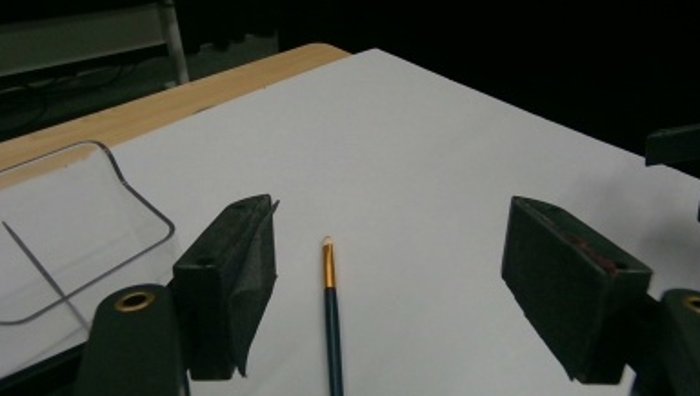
farther target (the spot at pixel (190, 68), the paintbrush near (331, 322)): spot at pixel (190, 68)
estimated 3D distance, the spot at pixel (562, 302) to the paintbrush near (331, 322) (metres): 0.163
viewer distance to the spot at pixel (473, 157) (metres): 0.374
farther from camera (the spot at pixel (488, 135) vs the spot at pixel (604, 344)): spot at pixel (488, 135)
Distance (the spot at pixel (19, 260), the spot at pixel (190, 68)) (metres): 2.105
foreground pick, the spot at pixel (562, 302) vs the spot at pixel (159, 200): spot at pixel (562, 302)
distance between the spot at pixel (604, 344) and the spot at pixel (473, 157) (metres): 0.321
